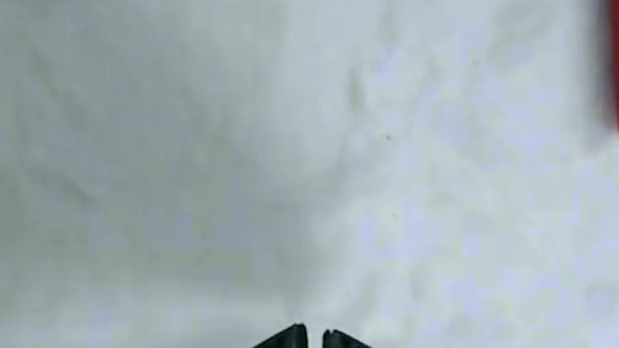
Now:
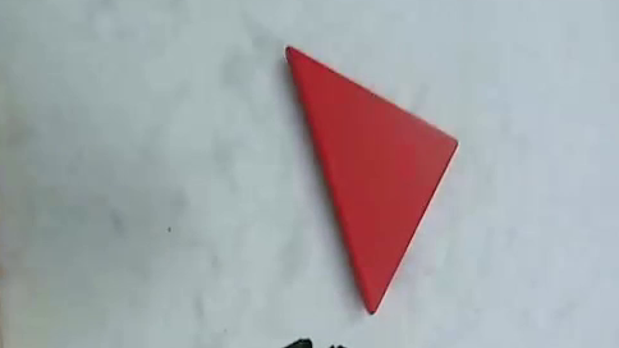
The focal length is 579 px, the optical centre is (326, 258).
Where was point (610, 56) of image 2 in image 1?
out of view
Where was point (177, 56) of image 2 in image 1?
out of view
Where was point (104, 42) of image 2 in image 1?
out of view
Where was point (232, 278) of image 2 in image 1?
[422, 107]
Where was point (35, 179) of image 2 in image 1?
out of view
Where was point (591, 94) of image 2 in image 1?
out of view
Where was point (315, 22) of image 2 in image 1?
out of view
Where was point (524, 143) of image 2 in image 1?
out of view
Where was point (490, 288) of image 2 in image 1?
out of view
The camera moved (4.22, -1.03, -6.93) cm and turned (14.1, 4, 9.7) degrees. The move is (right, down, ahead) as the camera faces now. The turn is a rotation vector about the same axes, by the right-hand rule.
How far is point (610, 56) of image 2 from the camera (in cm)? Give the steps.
In image 1: out of view, so can't triangulate
Depth by eye: about 22.4 cm
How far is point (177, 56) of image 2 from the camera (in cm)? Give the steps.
In image 1: out of view, so can't triangulate
Depth by eye: about 20.1 cm
